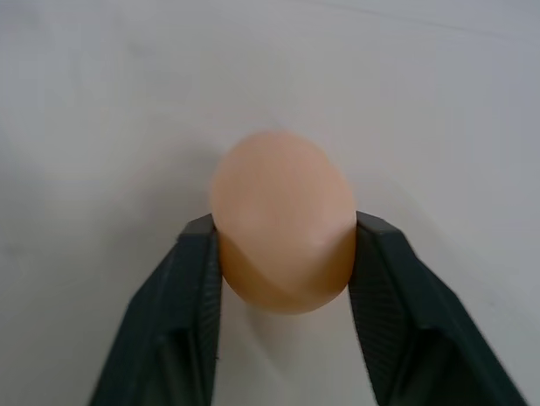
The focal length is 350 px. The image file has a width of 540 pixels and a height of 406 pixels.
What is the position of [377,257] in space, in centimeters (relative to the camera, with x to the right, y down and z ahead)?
(2.2, 1.1, 7.2)

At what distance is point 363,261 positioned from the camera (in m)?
0.080

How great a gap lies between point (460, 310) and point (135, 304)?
0.200 feet

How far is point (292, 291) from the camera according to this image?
0.078 metres

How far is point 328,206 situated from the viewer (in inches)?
3.18

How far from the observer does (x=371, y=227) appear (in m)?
0.081

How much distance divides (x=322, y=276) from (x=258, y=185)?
0.026 meters

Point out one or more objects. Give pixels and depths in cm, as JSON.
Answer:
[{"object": "loose egg", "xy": [284, 219], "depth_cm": 7.9}]

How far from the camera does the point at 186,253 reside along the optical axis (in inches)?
2.80

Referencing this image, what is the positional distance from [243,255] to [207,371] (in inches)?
0.99

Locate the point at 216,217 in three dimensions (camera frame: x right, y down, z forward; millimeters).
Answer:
(-13, 4, 85)

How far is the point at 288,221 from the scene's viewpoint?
7.9 centimetres

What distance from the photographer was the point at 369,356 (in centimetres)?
7.7

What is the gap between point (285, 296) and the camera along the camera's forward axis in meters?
0.079

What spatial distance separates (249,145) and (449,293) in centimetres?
5.7

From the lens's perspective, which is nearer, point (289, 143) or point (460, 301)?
point (460, 301)
